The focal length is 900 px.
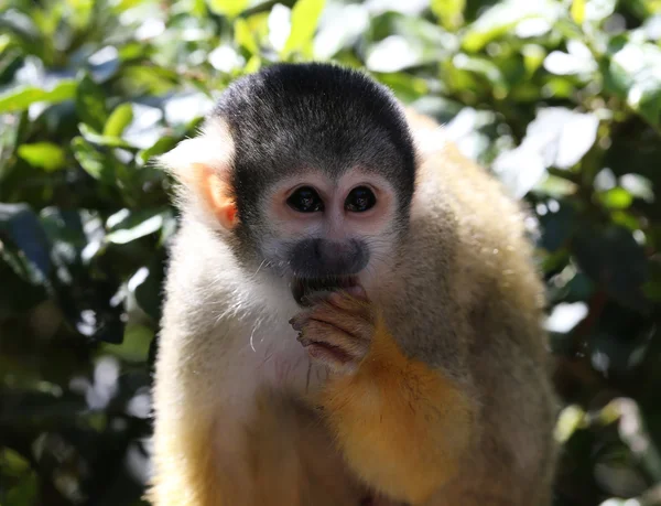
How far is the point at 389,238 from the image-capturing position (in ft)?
7.80

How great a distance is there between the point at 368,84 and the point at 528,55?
39.5 inches

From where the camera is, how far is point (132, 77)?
347 centimetres

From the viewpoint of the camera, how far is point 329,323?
2148 millimetres

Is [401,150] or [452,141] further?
[452,141]

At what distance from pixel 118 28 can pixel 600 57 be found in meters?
1.75

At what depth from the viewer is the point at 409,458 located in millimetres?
2377

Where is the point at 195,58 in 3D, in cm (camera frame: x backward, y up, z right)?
(-312, 67, -47)

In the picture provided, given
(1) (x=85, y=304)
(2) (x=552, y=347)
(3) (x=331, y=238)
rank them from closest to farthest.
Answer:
1. (3) (x=331, y=238)
2. (1) (x=85, y=304)
3. (2) (x=552, y=347)

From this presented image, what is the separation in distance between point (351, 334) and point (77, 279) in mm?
938

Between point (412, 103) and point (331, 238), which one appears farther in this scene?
point (412, 103)

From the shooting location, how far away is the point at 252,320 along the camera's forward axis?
2.60 meters

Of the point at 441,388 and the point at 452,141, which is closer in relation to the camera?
the point at 441,388

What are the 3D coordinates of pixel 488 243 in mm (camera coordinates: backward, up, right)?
(-2793, 31, 489)

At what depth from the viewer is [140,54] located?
3.16 m

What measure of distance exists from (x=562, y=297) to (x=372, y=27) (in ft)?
3.75

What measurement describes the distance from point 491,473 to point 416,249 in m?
0.76

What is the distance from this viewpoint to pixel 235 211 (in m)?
2.44

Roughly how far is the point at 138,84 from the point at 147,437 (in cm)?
135

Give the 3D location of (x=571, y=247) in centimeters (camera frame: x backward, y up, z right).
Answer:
(-298, 2, 79)

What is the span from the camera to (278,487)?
2705 millimetres

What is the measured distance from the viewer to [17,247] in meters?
2.59

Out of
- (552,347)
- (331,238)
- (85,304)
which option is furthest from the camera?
(552,347)
